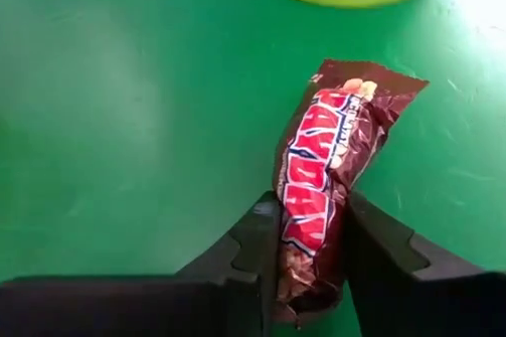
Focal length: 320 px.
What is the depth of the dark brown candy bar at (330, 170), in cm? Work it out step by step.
Actual size ≈ 8.1 cm
Edge pixels: (276, 304), (373, 64)
Size in pixels = √((373 − 276)² + (304 − 64)²) = 259 px
Distance = focal length × actual size ÷ size in pixels = 320 × 8.1 ÷ 259 = 10.0 cm
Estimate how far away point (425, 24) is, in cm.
16.2
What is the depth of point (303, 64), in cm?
15.1
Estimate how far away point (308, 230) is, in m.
0.09
